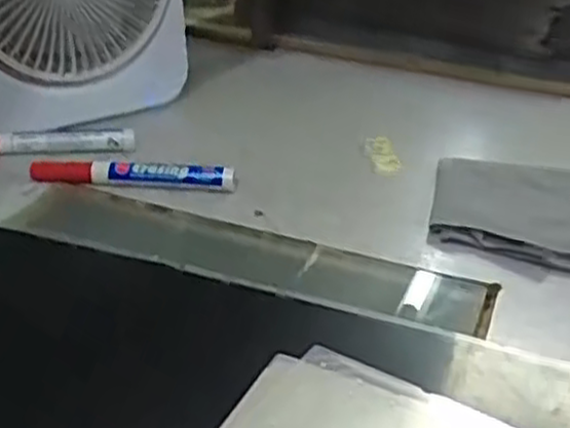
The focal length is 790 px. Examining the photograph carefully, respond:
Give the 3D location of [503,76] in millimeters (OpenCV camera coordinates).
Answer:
(229, -144, 811)

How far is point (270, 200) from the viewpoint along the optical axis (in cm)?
54.8

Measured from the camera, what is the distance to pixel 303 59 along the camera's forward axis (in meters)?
0.821

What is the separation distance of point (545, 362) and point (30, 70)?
16.85 inches

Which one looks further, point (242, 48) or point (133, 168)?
point (242, 48)

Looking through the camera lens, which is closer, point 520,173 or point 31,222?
point 31,222

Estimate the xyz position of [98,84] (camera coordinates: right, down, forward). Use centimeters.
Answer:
(-15.1, -10.5, 63.2)

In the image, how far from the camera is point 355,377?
0.372 metres

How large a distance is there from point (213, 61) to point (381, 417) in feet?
1.815

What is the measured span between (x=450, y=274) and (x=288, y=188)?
0.481 feet

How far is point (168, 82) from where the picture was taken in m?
0.662

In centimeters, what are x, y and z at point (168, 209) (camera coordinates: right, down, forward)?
(-7.8, -0.3, 52.9)

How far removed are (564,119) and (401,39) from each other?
222mm

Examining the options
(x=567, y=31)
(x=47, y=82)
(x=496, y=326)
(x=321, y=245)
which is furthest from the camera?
(x=567, y=31)

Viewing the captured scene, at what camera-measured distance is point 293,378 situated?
36.9 centimetres

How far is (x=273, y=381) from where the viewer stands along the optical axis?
370 mm

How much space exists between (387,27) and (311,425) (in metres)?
0.613

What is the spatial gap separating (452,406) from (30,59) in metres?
0.433

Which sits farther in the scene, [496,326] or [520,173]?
[520,173]

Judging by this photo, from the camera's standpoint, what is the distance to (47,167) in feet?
1.806

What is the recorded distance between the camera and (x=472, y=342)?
0.409 meters

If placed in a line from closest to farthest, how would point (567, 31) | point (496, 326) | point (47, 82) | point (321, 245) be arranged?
1. point (496, 326)
2. point (321, 245)
3. point (47, 82)
4. point (567, 31)

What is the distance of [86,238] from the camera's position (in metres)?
0.487
